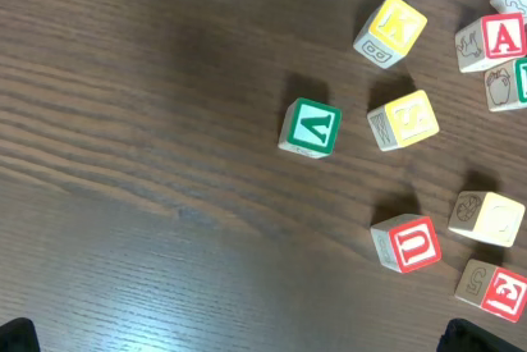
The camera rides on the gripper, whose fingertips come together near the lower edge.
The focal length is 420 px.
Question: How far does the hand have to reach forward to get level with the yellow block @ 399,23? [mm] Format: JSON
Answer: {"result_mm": 218}

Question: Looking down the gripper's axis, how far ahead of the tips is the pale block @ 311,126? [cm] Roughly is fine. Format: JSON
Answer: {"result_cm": 19}

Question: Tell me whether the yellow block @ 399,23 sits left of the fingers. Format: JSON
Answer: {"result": false}

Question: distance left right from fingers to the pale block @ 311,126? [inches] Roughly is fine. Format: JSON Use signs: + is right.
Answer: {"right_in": 2}

